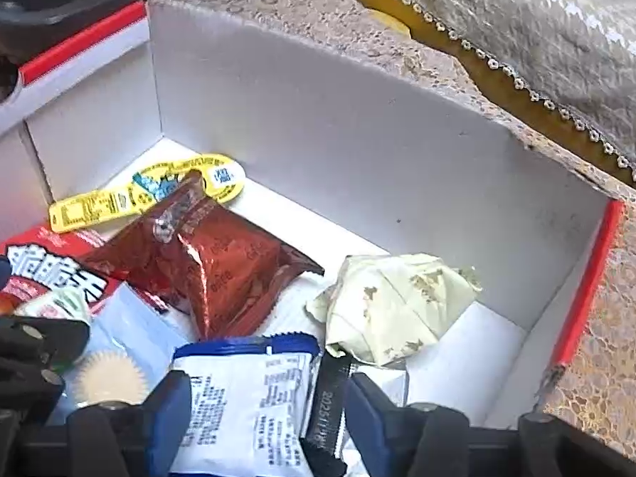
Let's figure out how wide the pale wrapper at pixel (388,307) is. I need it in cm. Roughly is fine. 6 cm
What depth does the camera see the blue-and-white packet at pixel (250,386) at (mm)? 201 mm
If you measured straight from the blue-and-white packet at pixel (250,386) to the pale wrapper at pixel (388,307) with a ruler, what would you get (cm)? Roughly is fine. 7 cm
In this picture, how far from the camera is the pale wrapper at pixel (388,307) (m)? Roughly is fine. 0.23 m
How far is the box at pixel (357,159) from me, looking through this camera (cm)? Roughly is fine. 27 cm
